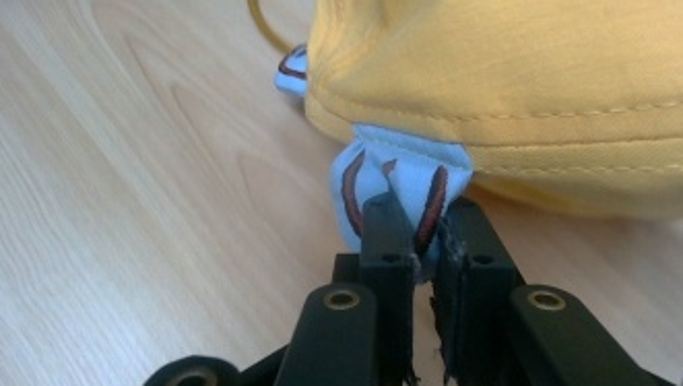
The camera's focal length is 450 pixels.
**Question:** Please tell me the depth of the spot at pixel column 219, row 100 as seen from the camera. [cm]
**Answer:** Approx. 23.4 centimetres

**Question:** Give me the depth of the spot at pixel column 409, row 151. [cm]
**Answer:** Approx. 10.3 centimetres

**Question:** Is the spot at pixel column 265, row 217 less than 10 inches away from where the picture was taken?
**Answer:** Yes

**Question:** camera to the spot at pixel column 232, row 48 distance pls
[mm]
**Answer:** Approx. 254 millimetres

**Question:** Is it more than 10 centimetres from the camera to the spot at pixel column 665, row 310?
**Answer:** Yes

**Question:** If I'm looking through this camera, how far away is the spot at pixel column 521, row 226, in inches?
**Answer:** Approx. 7.6 inches

